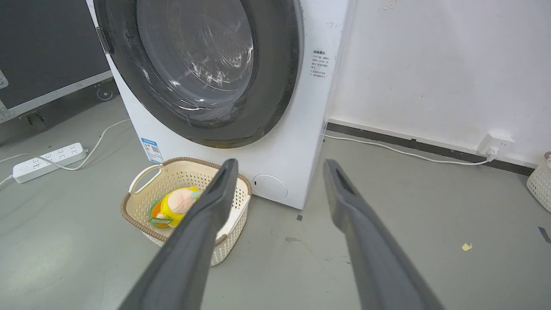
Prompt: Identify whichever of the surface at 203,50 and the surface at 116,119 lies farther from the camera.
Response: the surface at 116,119

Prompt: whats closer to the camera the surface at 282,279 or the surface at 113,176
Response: the surface at 282,279

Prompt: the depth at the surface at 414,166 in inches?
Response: around 35 inches

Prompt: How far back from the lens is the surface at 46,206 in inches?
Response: around 26 inches

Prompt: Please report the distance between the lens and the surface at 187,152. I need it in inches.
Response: around 27 inches

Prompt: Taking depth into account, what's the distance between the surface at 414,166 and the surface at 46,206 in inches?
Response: around 54 inches

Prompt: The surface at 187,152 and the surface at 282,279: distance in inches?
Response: around 18 inches

